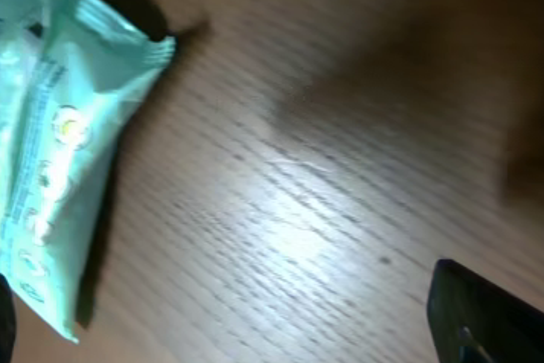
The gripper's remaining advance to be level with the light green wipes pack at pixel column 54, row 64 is 0.06m.
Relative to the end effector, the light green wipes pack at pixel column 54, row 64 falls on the left.
